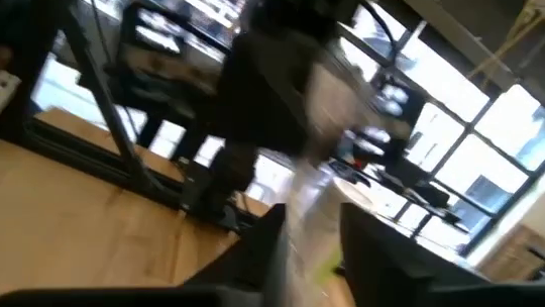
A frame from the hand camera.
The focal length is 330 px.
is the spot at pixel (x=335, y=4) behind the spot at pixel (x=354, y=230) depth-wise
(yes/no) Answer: Yes
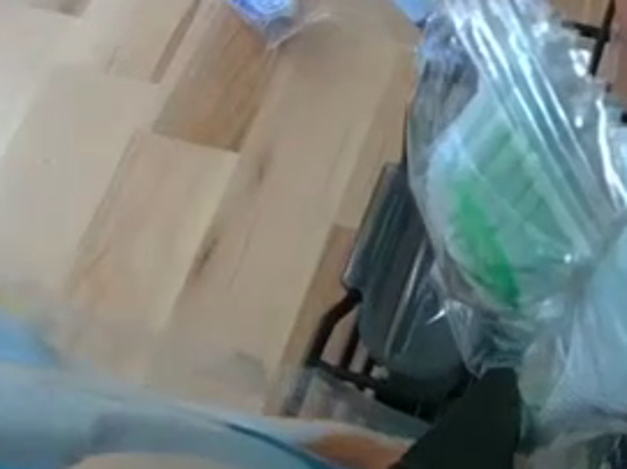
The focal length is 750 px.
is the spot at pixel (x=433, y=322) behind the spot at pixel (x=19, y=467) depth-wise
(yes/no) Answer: Yes
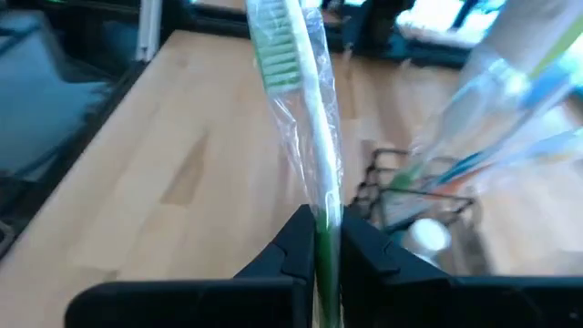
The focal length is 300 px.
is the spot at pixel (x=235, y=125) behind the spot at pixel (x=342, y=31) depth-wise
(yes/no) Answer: No
